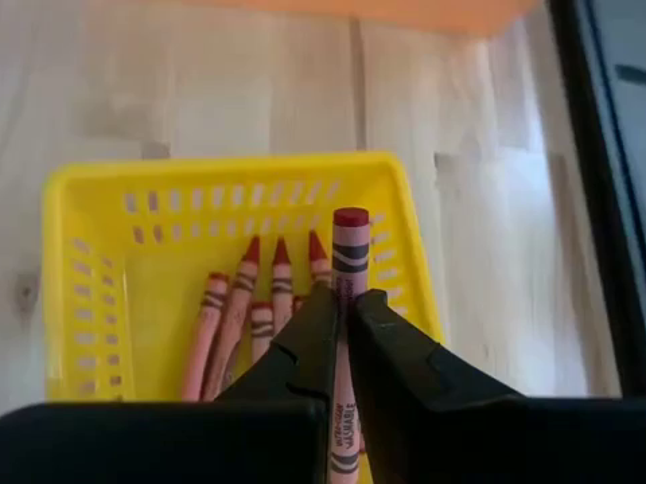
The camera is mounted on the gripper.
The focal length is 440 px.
farther-by the yellow bin at (94, 291) vs the red crayon at (346, 291): 34mm
the point at (206, 250) camera depth: 178mm
depth of the point at (458, 334): 209mm
more remote of the point at (197, 305) and the point at (600, 362): the point at (600, 362)
the point at (24, 188) depth from viewpoint: 168mm
Euclidean distance the red crayon at (346, 291) to the yellow bin at (94, 291): 85mm
farther from viewpoint the point at (94, 222) vs the point at (230, 281): the point at (230, 281)
